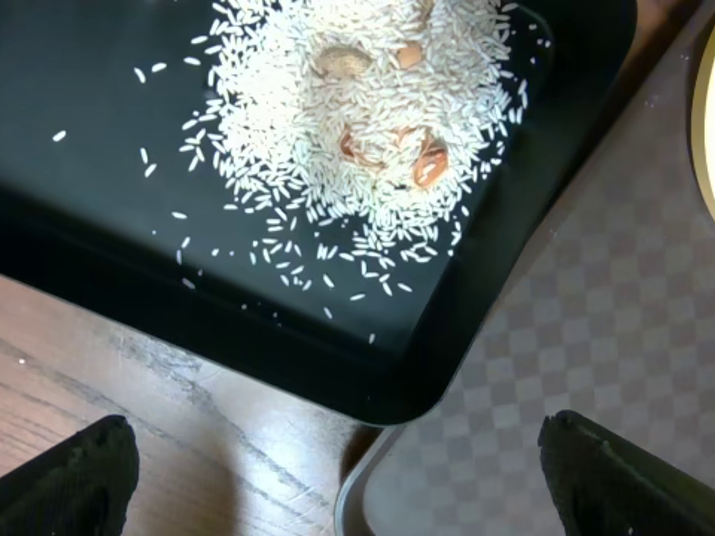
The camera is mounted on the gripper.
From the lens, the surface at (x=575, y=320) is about 9.0 in away.
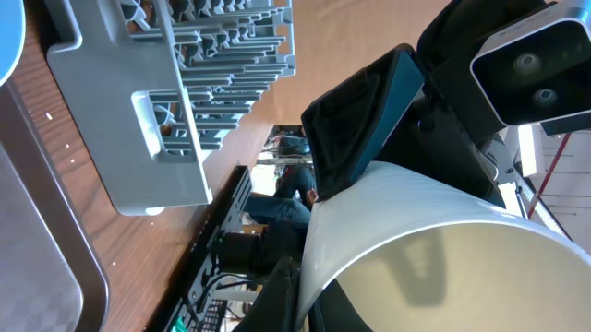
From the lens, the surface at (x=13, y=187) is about 7.9 in away.
